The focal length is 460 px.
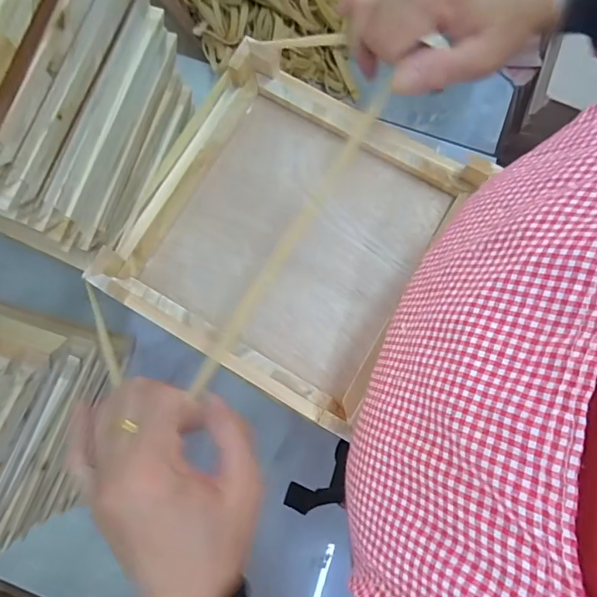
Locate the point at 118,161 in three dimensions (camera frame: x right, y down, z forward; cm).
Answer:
(-17.7, -13.4, 45.2)

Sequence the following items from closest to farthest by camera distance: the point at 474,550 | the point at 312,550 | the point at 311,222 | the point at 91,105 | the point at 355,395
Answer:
the point at 474,550
the point at 355,395
the point at 311,222
the point at 91,105
the point at 312,550

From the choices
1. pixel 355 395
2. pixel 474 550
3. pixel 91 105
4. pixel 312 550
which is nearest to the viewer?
pixel 474 550

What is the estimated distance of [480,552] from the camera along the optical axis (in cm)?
15.2

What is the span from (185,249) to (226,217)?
37mm

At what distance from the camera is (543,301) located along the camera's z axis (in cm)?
16.9

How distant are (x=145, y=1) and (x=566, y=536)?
1.619 feet

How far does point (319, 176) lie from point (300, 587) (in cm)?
53.4

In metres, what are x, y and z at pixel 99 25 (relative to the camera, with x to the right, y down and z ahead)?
(-0.151, -0.207, 0.350)

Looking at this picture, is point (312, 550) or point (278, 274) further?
point (312, 550)

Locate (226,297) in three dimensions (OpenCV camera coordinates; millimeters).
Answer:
(-49, -1, 317)

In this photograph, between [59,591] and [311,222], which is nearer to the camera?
[311,222]

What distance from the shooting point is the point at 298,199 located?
328mm

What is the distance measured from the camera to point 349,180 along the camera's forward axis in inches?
12.98

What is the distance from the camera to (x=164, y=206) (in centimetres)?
32.3

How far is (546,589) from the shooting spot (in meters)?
0.133

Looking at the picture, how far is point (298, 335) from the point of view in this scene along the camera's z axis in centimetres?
31.2

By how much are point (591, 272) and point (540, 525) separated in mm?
85

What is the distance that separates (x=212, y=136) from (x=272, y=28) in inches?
19.02

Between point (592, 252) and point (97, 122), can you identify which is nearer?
point (592, 252)

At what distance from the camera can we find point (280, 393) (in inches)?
11.62

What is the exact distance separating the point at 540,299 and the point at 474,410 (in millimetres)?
48

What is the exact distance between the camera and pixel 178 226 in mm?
327
